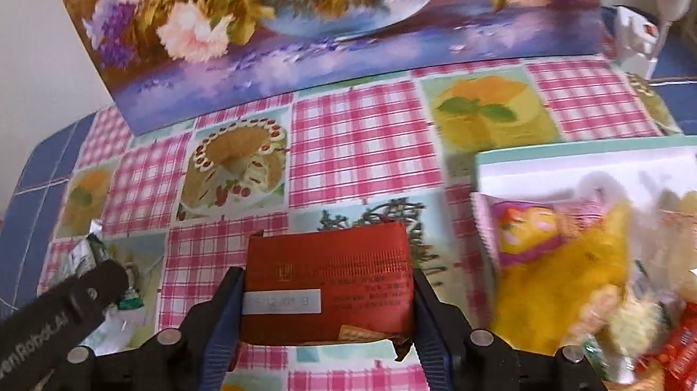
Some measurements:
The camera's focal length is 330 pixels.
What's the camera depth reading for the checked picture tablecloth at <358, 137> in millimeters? Around 277 mm.
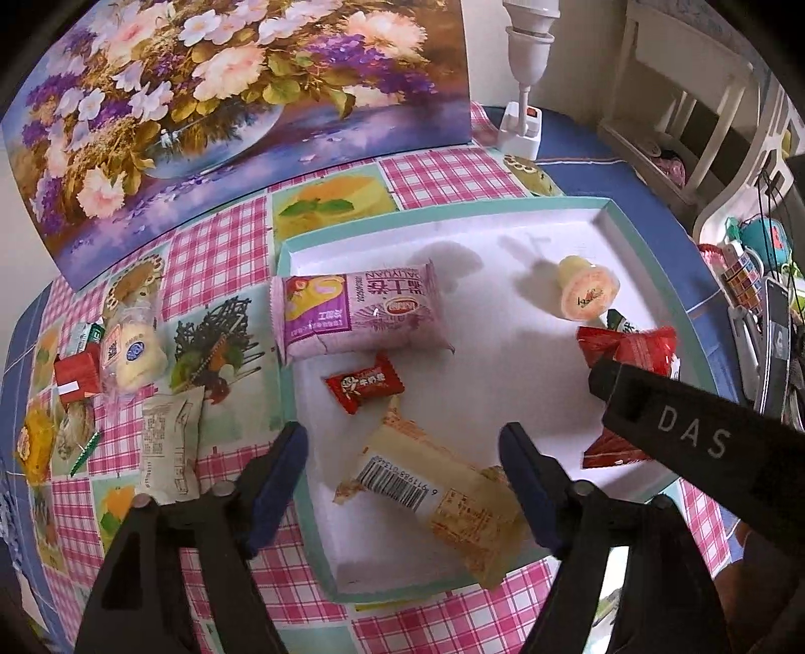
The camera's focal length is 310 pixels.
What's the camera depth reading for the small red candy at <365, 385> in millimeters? Around 167 mm.
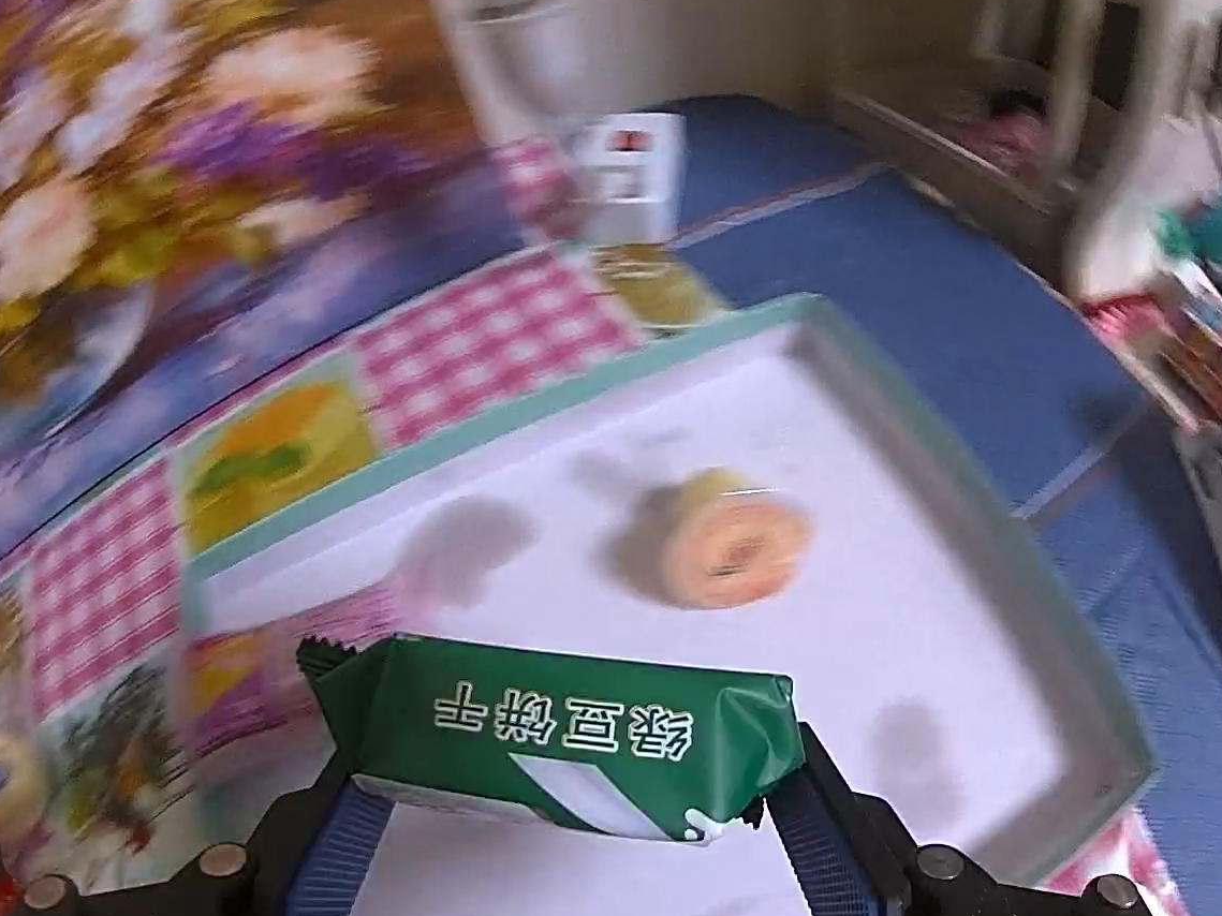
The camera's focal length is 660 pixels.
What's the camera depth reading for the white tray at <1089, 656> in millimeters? Around 165 mm.
